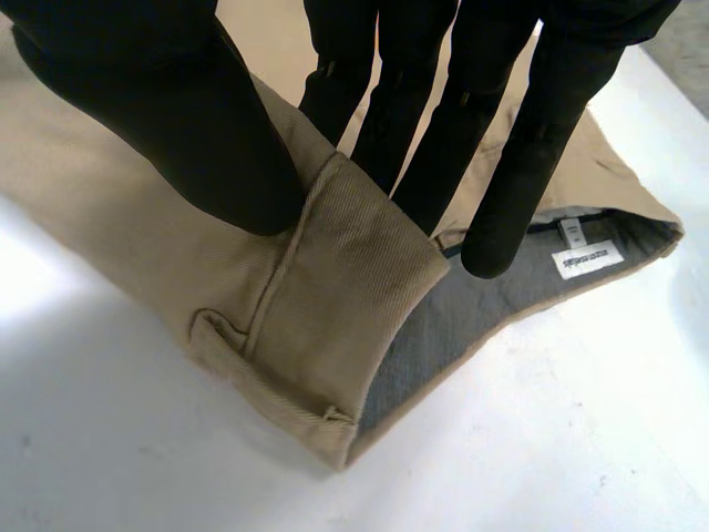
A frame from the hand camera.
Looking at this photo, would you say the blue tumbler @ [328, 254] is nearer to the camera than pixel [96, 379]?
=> I can't tell, because I don't see any blue tumbler.
How distant is pixel [106, 371] from pixel [497, 347]? No need to be exact. Answer in a sentence.
=> Measured point to point, pixel [497, 347] and pixel [106, 371] are 0.16m apart.
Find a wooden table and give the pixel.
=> I don't see the wooden table anywhere in the frame.
